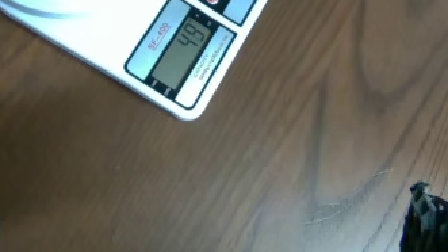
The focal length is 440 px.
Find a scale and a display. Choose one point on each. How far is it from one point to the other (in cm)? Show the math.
Scale: at (154, 18), depth ≈ 31.2 cm
Display: at (188, 42), depth ≈ 31.3 cm
Difference in the image plane ≈ 2.9 cm
Depth difference = 31.3 − 31.2 = 0.1 cm
Straight-line distance = √(difference in the image plane² + depth difference²) = √(2.9² + 0.1²) = 2.9 cm
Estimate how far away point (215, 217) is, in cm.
29.5
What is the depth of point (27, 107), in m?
0.304
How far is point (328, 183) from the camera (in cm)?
31.0
